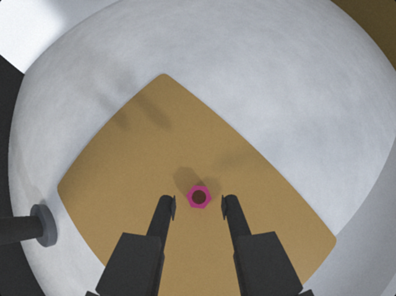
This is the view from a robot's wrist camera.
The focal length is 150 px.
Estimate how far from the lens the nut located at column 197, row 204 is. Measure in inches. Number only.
6.5

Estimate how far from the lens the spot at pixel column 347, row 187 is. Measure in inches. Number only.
6.6

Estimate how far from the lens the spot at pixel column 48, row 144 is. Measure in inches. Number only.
8.4

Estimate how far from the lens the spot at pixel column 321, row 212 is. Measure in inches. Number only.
6.5

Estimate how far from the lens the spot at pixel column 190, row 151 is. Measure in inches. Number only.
7.6

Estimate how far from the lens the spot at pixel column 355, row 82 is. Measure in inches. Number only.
8.7

